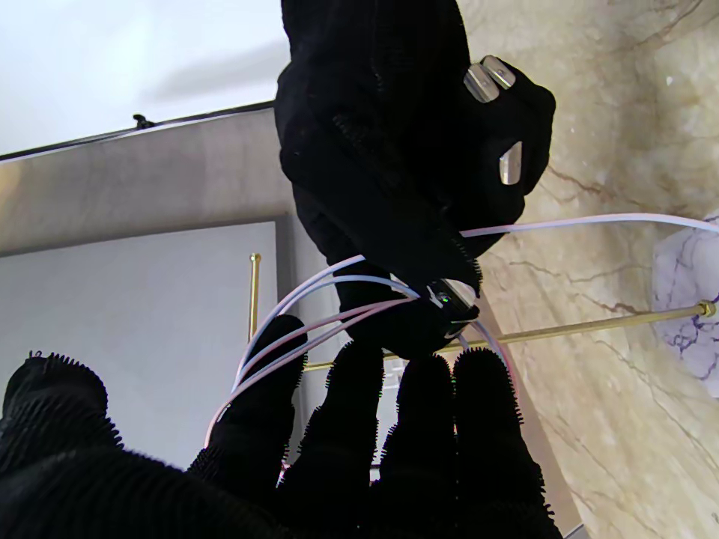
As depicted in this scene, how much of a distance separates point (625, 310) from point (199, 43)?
5.118 ft

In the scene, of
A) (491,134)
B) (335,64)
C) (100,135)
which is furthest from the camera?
(100,135)

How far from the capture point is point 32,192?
859mm

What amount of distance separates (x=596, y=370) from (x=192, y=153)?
883mm

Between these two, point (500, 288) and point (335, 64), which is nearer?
point (335, 64)

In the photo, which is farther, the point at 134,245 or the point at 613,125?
the point at 134,245

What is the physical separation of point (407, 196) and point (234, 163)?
87.6 centimetres

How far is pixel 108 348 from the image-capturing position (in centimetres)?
60.9

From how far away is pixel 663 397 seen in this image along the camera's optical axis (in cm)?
29.2

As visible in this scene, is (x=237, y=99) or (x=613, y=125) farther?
(x=237, y=99)

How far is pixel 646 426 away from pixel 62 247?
92.0cm

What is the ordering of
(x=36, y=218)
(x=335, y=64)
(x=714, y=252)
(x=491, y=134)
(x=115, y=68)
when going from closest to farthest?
(x=335, y=64)
(x=491, y=134)
(x=714, y=252)
(x=36, y=218)
(x=115, y=68)

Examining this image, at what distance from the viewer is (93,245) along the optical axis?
750 millimetres

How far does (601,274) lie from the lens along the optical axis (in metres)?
0.34

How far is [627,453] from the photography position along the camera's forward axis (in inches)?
13.27

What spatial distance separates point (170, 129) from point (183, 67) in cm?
67.5

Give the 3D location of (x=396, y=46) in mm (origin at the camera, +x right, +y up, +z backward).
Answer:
(10, 64, -122)

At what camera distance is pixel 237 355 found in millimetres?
599

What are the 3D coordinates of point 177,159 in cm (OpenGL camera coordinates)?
(-42.1, 25.6, -91.4)

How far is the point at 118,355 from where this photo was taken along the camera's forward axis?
0.60 meters

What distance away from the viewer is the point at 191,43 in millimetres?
1400

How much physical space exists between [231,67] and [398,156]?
1.62m

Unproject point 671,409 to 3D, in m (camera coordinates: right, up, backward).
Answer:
(0.201, -0.091, -0.286)
